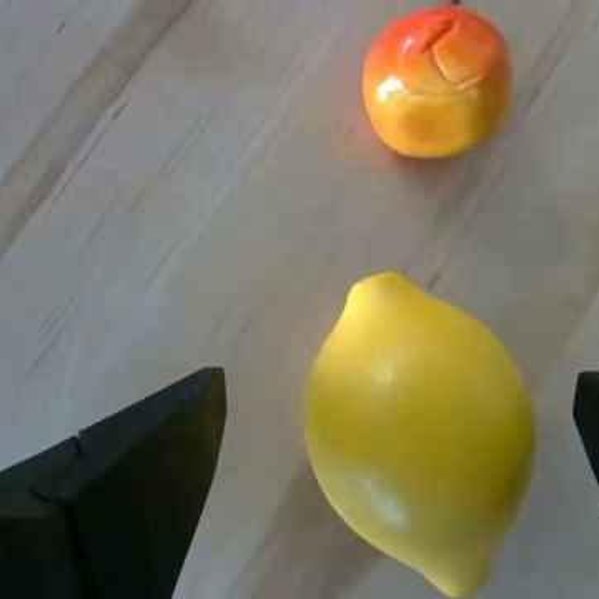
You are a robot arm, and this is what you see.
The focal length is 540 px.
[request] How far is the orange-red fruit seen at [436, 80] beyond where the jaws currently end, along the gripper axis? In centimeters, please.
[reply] Around 2.0 cm to go.
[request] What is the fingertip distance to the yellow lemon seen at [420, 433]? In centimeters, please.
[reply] That's about 1.9 cm.
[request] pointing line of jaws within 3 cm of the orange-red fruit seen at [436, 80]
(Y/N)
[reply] N
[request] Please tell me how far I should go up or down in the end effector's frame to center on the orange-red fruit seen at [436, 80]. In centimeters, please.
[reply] Go 6.1 cm up.
